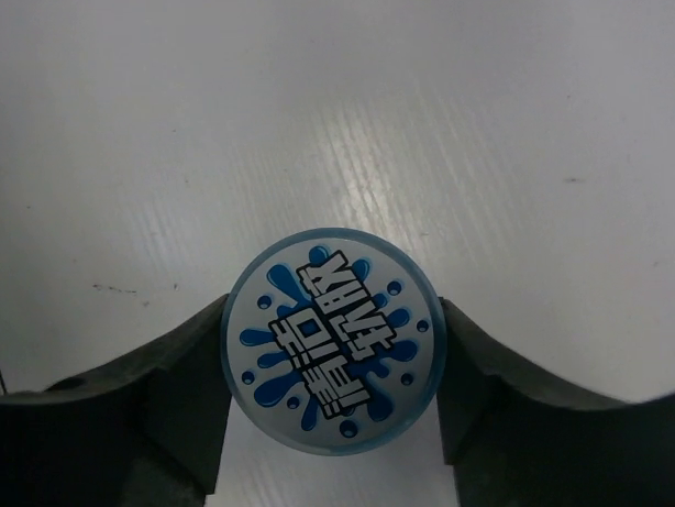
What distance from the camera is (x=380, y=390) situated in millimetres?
119

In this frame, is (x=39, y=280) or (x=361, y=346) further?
(x=39, y=280)

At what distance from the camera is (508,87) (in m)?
0.189

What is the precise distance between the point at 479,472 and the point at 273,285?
0.227ft

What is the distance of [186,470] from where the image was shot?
0.094 metres

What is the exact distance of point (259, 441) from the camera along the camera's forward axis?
0.620ft

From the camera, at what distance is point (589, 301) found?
7.18 inches

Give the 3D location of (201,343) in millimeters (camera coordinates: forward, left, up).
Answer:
(103, 32, -21)

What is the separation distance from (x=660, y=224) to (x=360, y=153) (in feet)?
0.444

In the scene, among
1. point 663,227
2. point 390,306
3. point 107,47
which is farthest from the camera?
point 107,47

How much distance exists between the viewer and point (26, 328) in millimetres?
198

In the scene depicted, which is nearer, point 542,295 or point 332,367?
point 332,367

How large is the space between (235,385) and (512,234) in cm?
13.1

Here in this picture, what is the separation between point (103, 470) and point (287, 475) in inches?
5.43

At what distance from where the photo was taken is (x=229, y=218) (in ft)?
0.638

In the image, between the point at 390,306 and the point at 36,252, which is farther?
the point at 36,252

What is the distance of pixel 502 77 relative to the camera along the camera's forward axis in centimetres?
18.9

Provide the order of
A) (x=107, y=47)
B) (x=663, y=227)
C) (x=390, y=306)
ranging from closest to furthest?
(x=390, y=306), (x=663, y=227), (x=107, y=47)

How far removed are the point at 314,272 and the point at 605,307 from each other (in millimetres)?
138

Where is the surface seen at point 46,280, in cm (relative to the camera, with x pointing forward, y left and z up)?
(19.9, 13.2, -1.2)

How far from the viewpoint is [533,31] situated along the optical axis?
189mm

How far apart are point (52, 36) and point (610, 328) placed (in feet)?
0.937

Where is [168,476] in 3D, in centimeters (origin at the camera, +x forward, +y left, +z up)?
(8.5, 3.3, -4.4)
